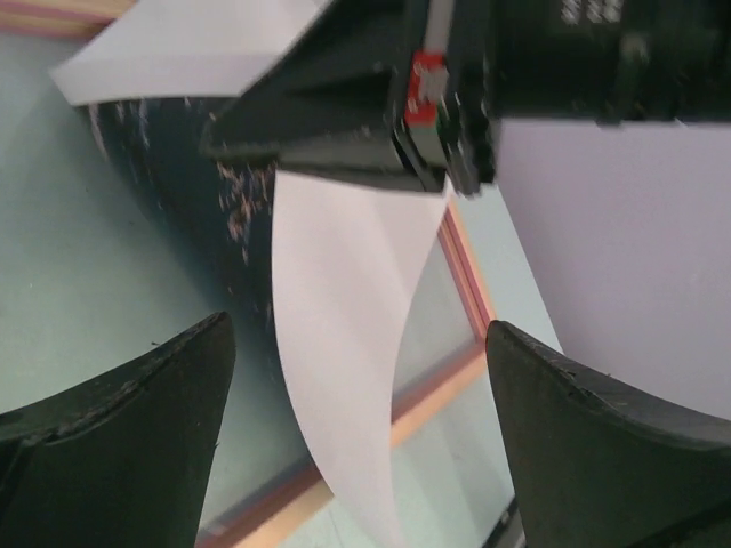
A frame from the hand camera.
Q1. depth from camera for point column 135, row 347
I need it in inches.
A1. About 10.5 inches from the camera.

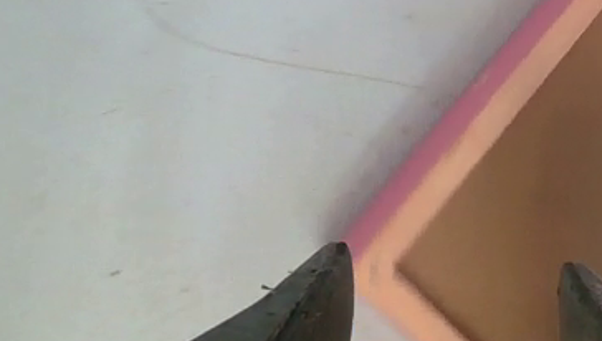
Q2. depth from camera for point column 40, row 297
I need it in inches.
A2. About 9.8 inches from the camera.

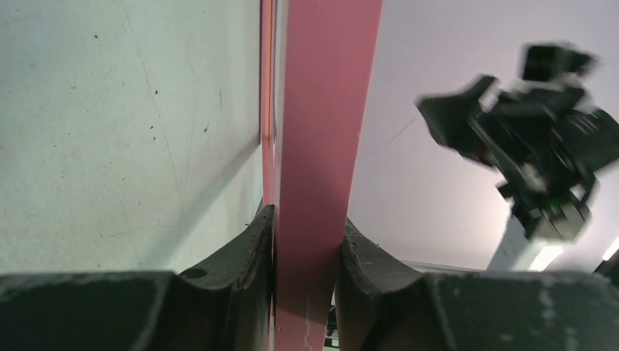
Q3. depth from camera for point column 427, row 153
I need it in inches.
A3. About 29.0 inches from the camera.

